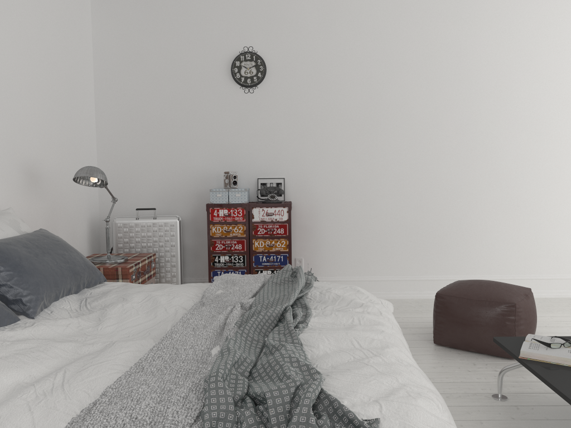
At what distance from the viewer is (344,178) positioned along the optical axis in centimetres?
462

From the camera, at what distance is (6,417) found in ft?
4.30

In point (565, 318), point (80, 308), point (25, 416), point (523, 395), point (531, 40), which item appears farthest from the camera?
point (531, 40)

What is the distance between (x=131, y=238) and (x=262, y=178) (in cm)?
130

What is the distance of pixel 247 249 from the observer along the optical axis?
14.4 ft

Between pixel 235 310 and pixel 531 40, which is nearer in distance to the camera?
pixel 235 310

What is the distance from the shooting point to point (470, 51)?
451 cm

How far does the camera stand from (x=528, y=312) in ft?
10.3

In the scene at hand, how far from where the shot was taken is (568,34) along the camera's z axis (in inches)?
177

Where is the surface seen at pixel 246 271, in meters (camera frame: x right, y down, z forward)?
(-0.35, 0.51, 4.41)

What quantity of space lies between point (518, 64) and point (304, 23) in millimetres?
1992

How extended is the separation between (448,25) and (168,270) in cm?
337

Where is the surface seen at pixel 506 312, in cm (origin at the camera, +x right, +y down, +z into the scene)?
(137, 61, 307)

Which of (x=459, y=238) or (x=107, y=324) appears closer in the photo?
(x=107, y=324)

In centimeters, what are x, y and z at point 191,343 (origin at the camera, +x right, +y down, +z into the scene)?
(-33, 46, 174)

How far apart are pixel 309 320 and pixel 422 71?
10.5 feet

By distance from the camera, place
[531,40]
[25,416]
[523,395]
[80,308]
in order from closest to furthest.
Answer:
[25,416]
[80,308]
[523,395]
[531,40]

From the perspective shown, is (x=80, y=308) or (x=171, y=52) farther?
(x=171, y=52)

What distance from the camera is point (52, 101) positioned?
3799 mm

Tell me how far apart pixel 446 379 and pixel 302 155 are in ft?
8.06

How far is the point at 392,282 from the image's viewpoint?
4673 mm

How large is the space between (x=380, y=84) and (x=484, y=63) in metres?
0.96

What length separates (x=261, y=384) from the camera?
55.0 inches
